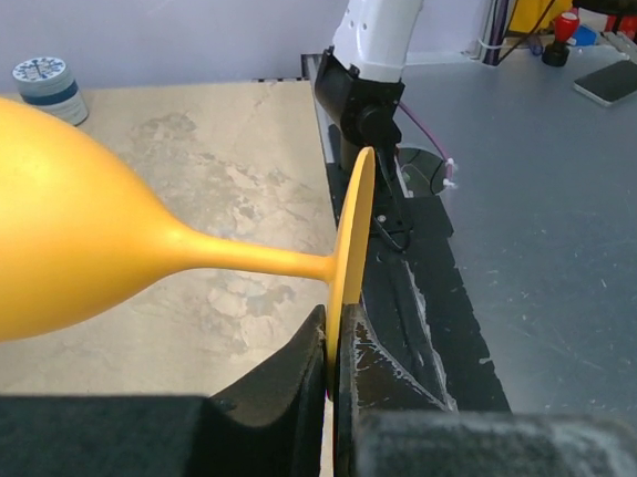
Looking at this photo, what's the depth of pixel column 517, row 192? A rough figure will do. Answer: 55 centimeters
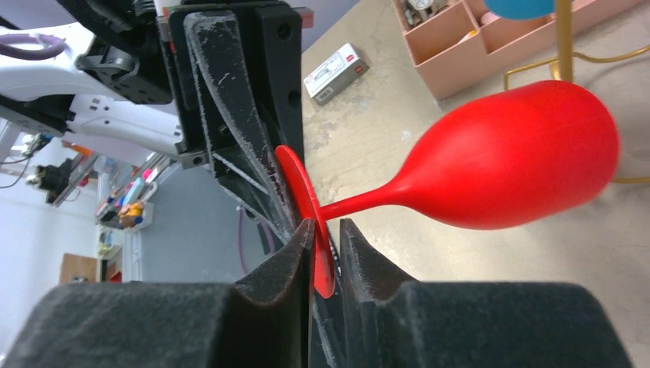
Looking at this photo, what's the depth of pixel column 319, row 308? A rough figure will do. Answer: 49 centimeters
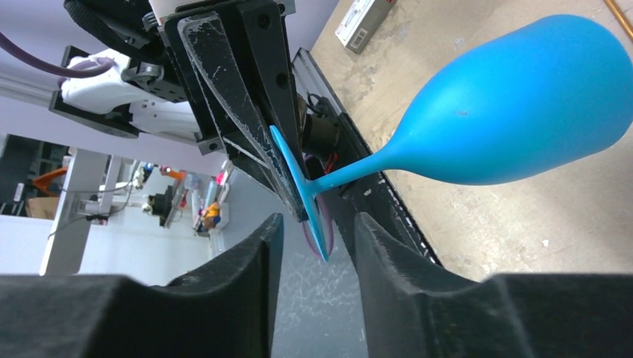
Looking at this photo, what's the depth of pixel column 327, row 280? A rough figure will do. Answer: 50 centimeters
